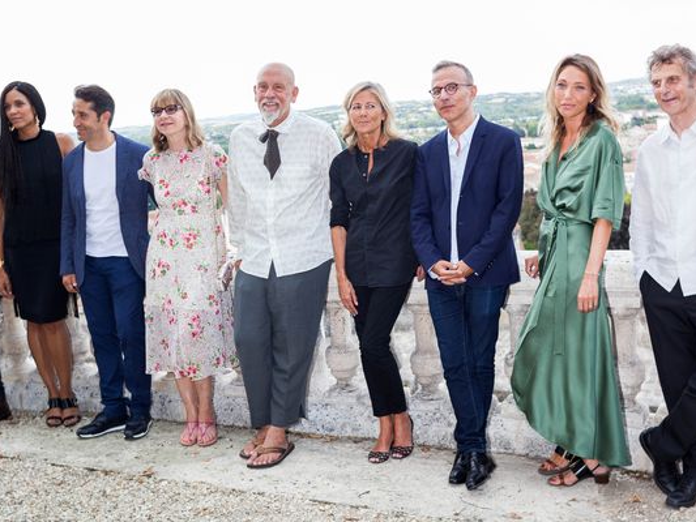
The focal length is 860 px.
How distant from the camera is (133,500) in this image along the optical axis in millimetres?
4122

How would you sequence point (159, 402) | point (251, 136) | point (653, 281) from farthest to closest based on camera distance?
point (159, 402) > point (251, 136) > point (653, 281)

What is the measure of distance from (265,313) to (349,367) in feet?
2.14

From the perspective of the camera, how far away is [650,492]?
12.5 feet

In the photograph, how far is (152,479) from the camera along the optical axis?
4.34 meters

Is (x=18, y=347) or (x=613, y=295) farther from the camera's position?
(x=18, y=347)

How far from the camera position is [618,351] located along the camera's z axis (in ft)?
13.6

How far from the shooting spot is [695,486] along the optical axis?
3.68 meters

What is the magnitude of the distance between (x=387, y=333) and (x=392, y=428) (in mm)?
587

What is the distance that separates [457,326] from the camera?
396cm

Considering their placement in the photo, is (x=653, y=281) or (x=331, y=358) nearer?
(x=653, y=281)

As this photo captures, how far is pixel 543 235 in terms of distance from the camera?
379cm

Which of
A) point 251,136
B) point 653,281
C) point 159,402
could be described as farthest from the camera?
point 159,402

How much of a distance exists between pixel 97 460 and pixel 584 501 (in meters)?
2.55

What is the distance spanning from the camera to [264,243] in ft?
14.1

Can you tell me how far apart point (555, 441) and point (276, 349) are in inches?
58.4

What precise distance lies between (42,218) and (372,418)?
2242 mm

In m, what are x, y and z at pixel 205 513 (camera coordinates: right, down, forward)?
(-0.65, 1.15, 3.92)

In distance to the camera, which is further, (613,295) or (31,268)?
(31,268)

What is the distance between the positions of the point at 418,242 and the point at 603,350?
36.9 inches

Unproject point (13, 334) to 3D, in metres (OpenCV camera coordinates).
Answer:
(-2.20, 0.48, 5.63)

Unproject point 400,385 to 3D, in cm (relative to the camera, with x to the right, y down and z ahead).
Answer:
(26, 62, 429)

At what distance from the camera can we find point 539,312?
377cm
